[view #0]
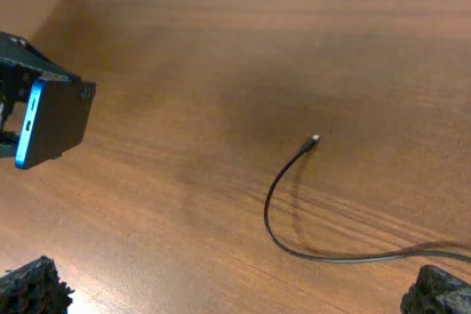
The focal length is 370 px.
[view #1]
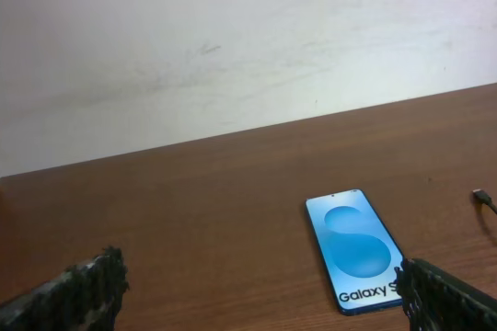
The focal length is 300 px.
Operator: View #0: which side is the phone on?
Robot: left
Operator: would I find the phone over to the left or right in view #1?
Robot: right
